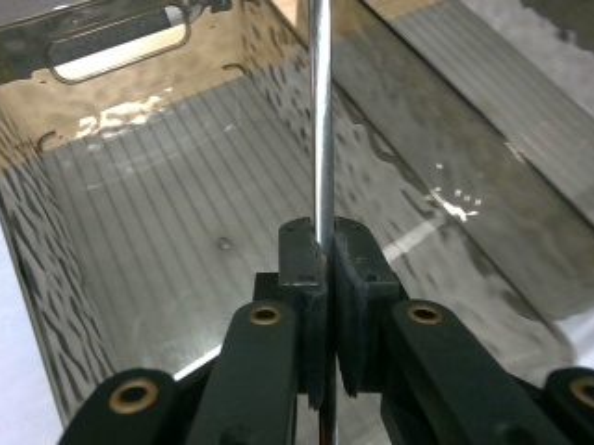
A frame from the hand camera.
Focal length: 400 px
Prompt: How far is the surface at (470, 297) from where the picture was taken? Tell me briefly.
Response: The scene depth at the surface at (470, 297) is 224 millimeters.

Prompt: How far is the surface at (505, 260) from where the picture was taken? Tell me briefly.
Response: The scene depth at the surface at (505, 260) is 210 millimeters.

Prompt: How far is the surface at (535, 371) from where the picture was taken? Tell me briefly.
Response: The scene depth at the surface at (535, 371) is 208 millimeters.

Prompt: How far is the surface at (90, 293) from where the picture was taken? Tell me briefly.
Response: The scene depth at the surface at (90, 293) is 209 millimeters.

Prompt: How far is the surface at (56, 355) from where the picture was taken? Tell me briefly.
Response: The scene depth at the surface at (56, 355) is 134 millimeters.

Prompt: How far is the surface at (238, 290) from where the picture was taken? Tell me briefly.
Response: The scene depth at the surface at (238, 290) is 217 millimeters.

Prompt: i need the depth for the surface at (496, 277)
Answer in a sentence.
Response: Along the camera's viewing axis, the surface at (496, 277) is 223 millimeters out.

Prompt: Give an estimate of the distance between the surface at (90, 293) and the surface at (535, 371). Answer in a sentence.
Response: The distance of the surface at (90, 293) from the surface at (535, 371) is about 235 millimeters.

